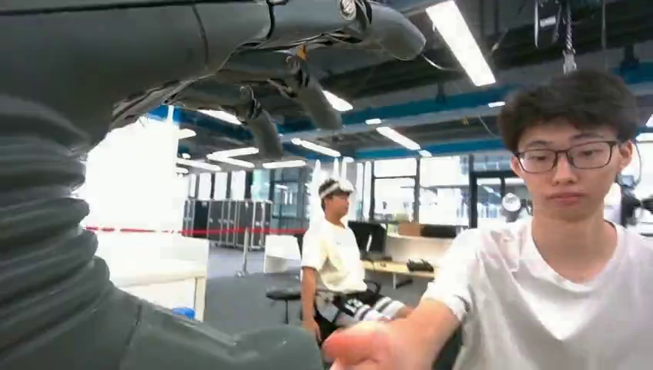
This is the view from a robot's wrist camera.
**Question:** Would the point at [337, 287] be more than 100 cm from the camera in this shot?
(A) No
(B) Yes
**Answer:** B

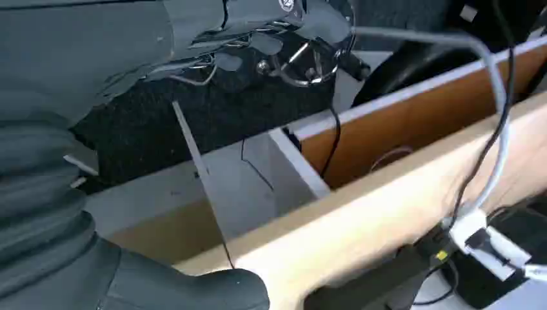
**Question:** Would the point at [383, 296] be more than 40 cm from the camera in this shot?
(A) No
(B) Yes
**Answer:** A

